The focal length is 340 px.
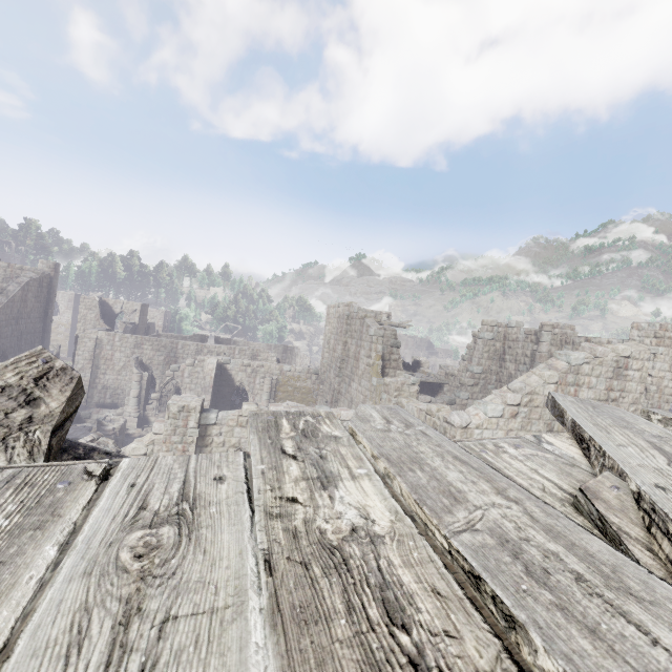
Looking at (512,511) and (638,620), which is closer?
(638,620)

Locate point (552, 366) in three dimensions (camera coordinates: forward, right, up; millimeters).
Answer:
(13508, 8717, -1245)

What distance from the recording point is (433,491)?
141 centimetres

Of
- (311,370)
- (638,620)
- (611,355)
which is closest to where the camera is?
(638,620)

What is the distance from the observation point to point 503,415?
12539mm

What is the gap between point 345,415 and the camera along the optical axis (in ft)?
52.7

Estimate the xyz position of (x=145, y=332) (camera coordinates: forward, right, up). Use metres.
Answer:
(46.91, -26.60, 0.51)

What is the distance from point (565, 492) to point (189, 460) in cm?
180

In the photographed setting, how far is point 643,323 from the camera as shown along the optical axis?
14.8m

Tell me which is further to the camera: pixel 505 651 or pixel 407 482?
pixel 407 482

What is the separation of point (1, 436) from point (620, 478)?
2.82m

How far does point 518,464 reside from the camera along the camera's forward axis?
72.8 inches

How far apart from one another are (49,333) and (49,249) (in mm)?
52582

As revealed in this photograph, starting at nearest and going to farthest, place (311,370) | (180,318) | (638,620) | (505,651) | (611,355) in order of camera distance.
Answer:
(505,651) < (638,620) < (611,355) < (311,370) < (180,318)

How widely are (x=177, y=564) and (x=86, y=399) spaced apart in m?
34.6

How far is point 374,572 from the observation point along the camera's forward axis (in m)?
1.02

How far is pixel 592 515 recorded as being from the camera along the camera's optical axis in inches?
53.7

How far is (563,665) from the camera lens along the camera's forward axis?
29.0 inches

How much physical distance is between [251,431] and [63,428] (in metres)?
0.99

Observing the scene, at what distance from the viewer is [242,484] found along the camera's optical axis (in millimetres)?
1443

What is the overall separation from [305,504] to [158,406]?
29.7 m

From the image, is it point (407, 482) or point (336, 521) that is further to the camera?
point (407, 482)

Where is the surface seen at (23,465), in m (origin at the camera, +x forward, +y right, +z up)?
(1.44, -1.34, -0.55)
